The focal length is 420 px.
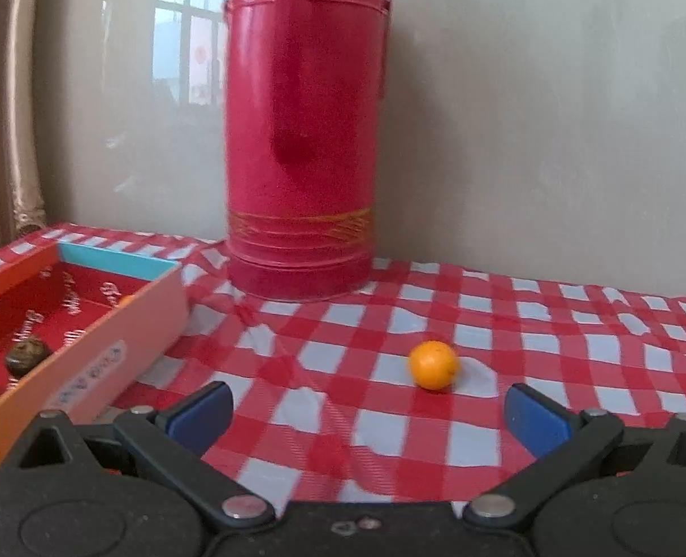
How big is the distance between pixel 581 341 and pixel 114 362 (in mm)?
344

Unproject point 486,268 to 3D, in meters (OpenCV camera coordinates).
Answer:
(0.162, -0.012, 0.460)

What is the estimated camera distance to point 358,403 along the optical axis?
251 millimetres

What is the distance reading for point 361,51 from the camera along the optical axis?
30.8 centimetres

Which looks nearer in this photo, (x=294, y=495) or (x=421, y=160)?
(x=294, y=495)

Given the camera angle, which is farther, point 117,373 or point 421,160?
point 421,160

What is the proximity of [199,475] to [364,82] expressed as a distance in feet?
1.084

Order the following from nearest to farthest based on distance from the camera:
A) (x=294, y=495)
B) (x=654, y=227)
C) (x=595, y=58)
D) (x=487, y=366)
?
(x=294, y=495)
(x=487, y=366)
(x=595, y=58)
(x=654, y=227)

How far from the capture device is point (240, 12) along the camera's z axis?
0.954ft

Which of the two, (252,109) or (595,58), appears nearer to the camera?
(252,109)

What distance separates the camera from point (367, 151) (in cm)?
35.8

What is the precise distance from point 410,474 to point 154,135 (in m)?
0.532

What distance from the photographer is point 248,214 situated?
0.356m

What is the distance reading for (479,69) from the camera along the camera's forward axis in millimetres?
385

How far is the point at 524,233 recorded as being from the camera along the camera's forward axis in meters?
0.433

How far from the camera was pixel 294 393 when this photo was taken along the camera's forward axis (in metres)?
0.259

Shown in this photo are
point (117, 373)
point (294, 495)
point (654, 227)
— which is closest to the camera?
point (294, 495)

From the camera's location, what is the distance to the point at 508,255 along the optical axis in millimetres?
448

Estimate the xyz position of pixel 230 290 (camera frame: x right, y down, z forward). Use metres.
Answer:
(-0.103, 0.011, 0.380)

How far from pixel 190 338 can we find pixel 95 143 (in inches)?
17.74

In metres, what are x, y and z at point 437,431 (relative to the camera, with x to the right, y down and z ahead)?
(0.054, 0.088, 0.227)

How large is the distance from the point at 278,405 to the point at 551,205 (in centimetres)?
35.1

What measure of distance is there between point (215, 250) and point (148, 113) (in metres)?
0.243
